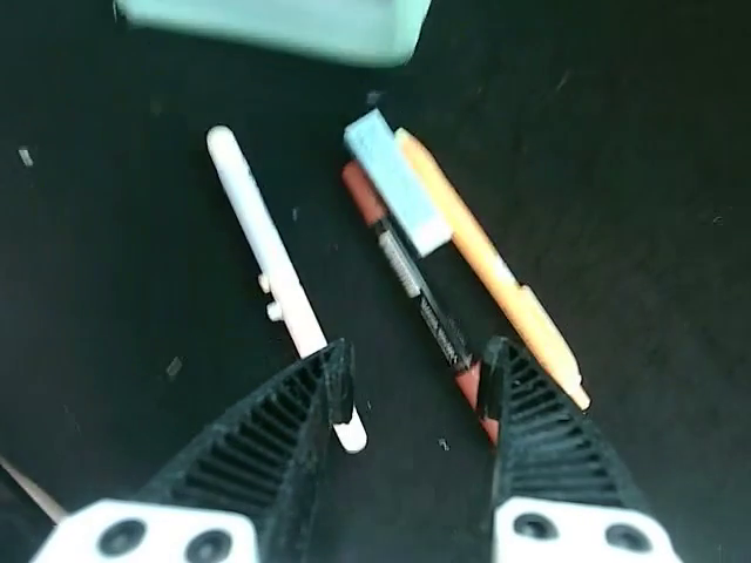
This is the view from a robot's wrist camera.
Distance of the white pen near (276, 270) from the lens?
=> 23.7 cm
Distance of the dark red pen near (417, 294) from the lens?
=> 24.8 cm
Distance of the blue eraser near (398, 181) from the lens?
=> 23.7 cm
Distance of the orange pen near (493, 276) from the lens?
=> 24.8 cm
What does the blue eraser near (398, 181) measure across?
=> 1.8 cm
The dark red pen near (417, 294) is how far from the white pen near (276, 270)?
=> 6.6 cm
